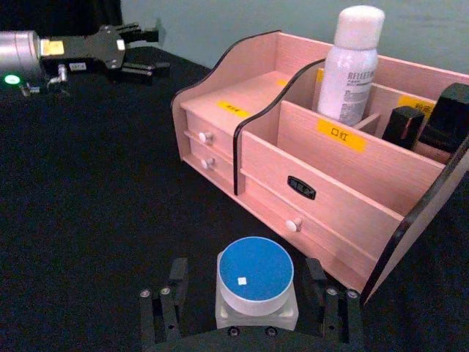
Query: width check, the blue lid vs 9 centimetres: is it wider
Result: Nope.
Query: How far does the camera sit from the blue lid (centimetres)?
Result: 20.6 centimetres.
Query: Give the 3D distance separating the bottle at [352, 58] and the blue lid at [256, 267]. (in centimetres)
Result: 18.8 centimetres.
